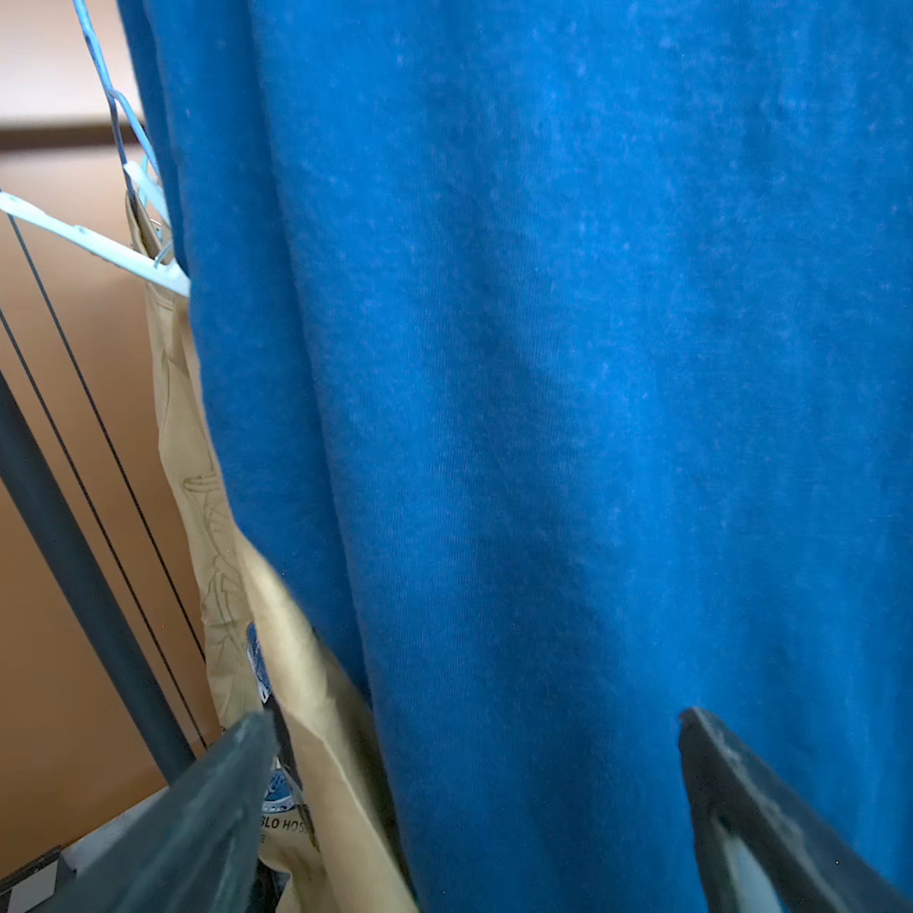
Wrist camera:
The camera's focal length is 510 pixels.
Distance from the fingertips to the cloth at (x=710, y=340): 92 millimetres.
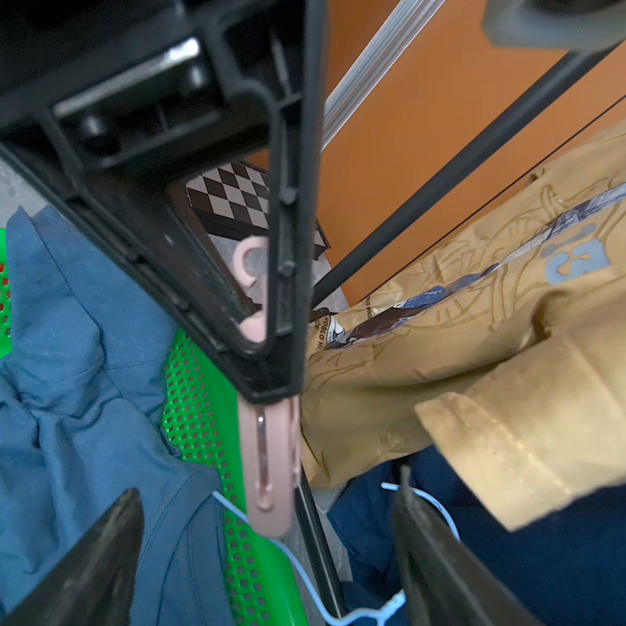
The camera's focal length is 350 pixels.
Distance from the fingertips to the pink clothespin: 22 millimetres.
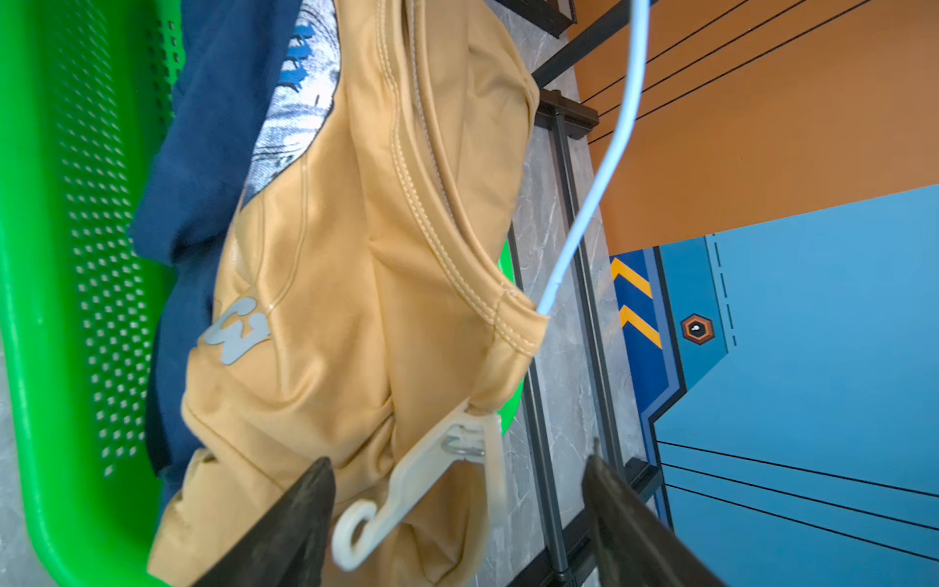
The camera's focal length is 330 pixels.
Distance from the fingertips to the white clothespin at (x=464, y=437): 20 millimetres.
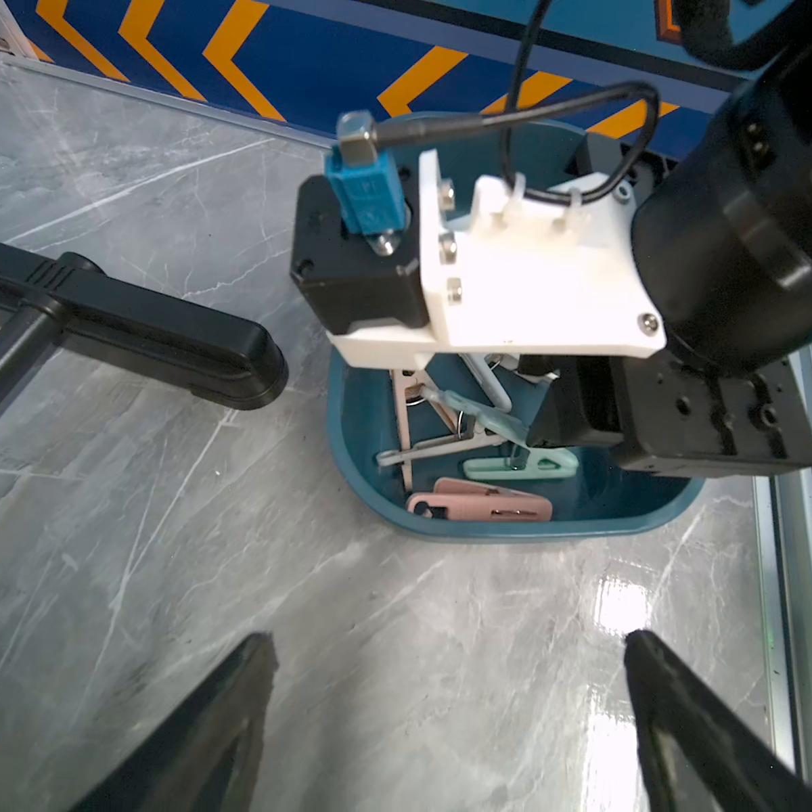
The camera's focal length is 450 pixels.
Distance from the fingertips to the pale green clothespin at (x=532, y=463): 154 millimetres.
